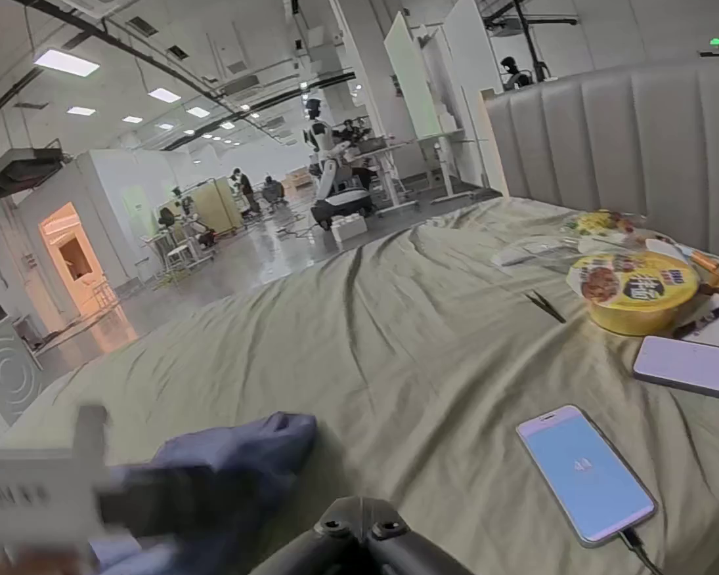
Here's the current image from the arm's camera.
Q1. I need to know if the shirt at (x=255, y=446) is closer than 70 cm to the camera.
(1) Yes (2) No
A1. 1

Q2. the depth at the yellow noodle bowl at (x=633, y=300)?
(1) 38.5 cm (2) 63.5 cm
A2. 1

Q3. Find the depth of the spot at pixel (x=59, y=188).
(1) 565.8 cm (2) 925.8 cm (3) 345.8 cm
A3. 1

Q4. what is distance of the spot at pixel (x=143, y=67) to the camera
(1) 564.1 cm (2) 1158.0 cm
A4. 1

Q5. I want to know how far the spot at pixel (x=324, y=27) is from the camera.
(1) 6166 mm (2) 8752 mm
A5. 1

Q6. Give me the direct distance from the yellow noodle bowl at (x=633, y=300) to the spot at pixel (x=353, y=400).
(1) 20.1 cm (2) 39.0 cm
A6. 2

